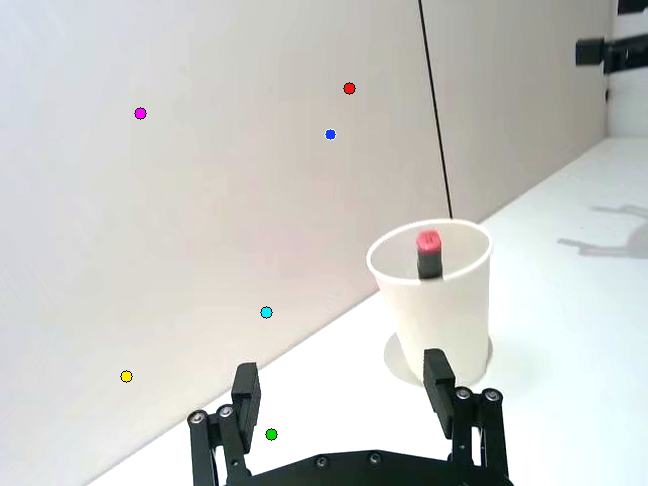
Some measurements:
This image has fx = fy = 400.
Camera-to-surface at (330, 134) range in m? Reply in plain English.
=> Depth: 0.352 m.
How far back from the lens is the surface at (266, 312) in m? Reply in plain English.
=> I'd say 0.356 m.
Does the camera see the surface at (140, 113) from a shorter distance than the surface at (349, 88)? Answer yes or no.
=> Yes
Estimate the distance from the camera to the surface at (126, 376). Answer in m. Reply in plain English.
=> I'd estimate 0.299 m.
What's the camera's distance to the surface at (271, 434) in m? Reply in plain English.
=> It's 0.300 m away.
